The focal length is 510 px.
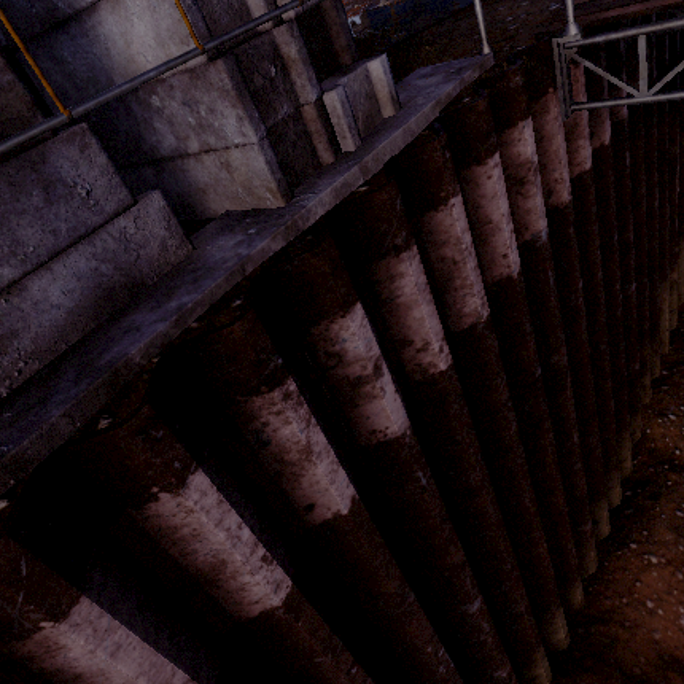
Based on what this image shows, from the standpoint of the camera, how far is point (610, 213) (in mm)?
4899

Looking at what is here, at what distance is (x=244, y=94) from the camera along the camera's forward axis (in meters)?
2.18

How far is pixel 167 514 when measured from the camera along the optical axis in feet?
6.24

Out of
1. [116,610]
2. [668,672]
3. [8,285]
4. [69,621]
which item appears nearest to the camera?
[69,621]

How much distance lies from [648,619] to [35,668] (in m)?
6.90

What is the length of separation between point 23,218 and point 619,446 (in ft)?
24.1

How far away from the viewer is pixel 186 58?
1916mm

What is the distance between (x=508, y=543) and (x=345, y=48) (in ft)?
12.8

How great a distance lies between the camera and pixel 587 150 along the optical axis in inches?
163

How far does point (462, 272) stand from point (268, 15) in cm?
174

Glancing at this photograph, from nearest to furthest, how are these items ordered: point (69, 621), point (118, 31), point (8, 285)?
point (69, 621) → point (8, 285) → point (118, 31)

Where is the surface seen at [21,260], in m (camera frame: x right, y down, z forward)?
(-1.23, -0.32, 1.92)

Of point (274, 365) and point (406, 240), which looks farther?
point (406, 240)

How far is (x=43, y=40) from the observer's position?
256cm

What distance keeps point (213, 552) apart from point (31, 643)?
0.63m

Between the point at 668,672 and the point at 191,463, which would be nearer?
the point at 191,463

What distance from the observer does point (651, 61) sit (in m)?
5.07

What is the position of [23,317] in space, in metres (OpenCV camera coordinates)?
(-1.25, -0.11, 1.98)

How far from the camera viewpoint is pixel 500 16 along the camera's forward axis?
4364 millimetres

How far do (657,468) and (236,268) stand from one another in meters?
7.36

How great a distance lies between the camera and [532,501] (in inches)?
180

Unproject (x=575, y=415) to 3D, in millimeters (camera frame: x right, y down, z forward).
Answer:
(2273, 694, 5076)
